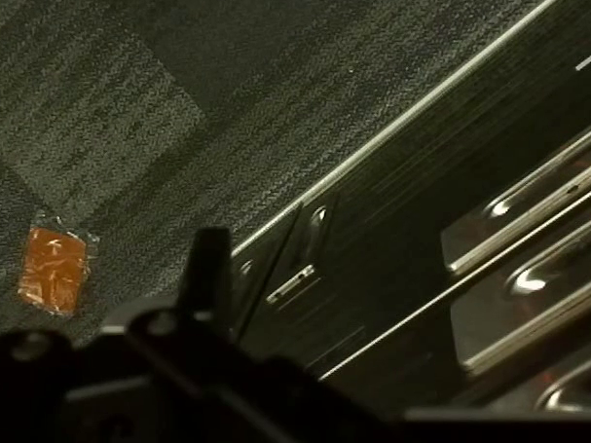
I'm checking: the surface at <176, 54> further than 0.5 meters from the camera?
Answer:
Yes.
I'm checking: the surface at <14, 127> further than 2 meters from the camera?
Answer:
No.
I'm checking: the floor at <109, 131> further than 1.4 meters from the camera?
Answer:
No.
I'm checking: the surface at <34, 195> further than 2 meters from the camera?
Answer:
No.
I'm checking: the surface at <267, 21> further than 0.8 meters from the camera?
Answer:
Yes.
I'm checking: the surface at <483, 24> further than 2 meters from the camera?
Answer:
No.
